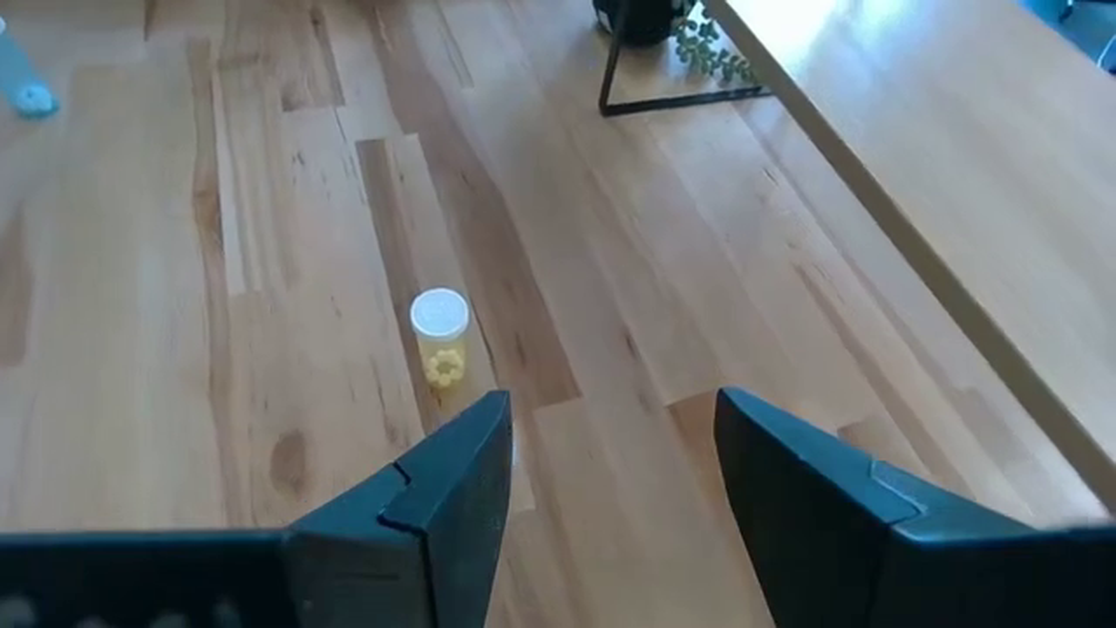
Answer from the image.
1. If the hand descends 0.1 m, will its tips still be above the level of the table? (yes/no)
Yes
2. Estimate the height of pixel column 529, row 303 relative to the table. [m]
0.000
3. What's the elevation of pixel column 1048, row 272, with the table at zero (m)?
0.147
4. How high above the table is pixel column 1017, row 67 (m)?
0.148
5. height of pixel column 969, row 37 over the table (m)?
0.148
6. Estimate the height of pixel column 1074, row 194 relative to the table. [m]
0.147
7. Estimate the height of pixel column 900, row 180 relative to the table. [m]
0.147
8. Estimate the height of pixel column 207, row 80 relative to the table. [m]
0.000
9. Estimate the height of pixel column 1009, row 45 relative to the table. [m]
0.148
